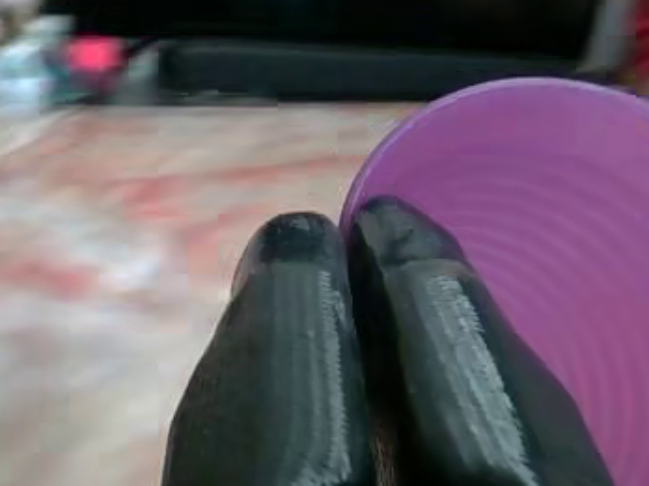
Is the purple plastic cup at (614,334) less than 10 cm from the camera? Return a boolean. false
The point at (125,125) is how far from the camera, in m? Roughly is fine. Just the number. 0.73
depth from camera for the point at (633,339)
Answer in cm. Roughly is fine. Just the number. 14
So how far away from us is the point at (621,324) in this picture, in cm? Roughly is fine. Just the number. 14
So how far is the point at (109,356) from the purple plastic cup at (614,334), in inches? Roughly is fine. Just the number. 12
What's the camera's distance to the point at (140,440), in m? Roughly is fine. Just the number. 0.35
